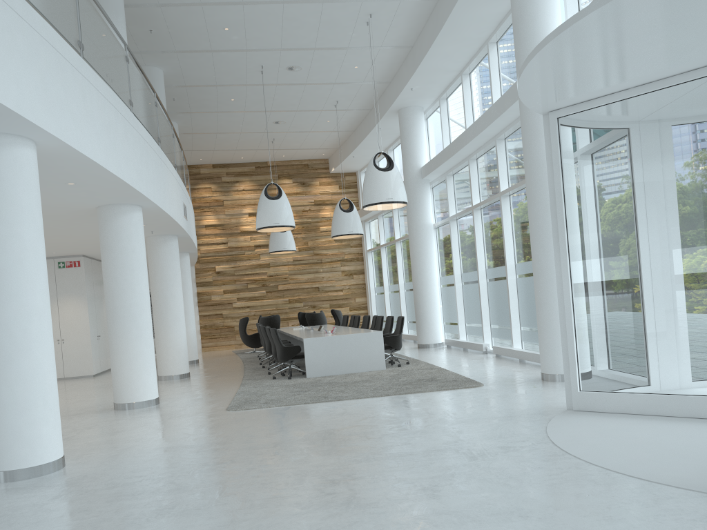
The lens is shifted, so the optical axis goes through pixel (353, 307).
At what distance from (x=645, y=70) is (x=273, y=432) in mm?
4988

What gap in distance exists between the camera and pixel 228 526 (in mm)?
3825

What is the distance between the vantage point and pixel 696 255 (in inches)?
218

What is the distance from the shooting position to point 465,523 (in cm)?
354

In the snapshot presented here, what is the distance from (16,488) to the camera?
203 inches

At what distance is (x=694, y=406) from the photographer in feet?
18.4

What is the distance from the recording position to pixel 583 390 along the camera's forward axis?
634cm

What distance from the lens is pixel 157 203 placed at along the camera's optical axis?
9.55 meters

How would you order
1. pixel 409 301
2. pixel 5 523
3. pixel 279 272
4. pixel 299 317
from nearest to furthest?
pixel 5 523 < pixel 409 301 < pixel 299 317 < pixel 279 272

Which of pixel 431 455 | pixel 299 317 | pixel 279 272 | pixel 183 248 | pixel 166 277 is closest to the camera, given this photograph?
pixel 431 455

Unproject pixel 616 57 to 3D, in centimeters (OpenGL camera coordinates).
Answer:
(213, 203, -497)

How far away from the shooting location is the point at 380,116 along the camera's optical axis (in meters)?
16.4

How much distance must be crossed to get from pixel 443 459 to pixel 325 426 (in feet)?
6.59

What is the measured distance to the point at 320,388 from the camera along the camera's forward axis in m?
9.70

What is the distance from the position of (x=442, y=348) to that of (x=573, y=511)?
11.7m

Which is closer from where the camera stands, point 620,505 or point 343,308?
point 620,505

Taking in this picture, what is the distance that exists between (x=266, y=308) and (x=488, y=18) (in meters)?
13.7

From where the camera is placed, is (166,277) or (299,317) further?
(299,317)

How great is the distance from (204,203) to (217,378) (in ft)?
36.0

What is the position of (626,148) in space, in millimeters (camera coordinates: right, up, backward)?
(2627, 1534, -5890)

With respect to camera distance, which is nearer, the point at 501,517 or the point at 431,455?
the point at 501,517

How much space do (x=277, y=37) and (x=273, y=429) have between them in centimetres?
865

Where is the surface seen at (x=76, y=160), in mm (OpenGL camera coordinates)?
(-2980, 1580, -6581)
